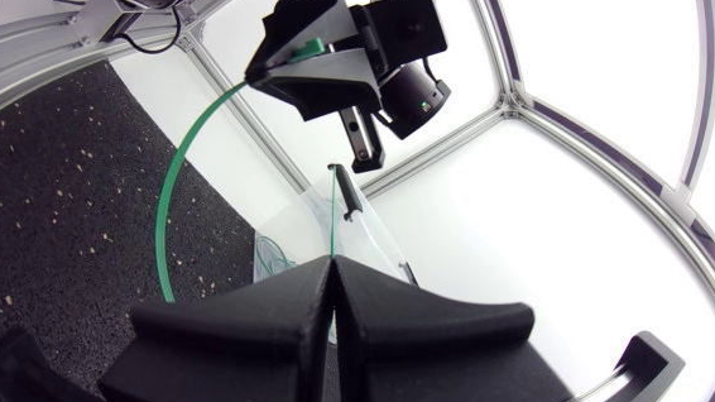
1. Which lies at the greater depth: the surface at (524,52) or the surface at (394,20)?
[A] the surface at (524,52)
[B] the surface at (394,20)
[A]
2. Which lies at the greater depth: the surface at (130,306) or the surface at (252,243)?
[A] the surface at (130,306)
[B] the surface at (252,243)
[B]
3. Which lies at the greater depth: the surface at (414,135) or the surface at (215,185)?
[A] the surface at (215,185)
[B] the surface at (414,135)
[B]
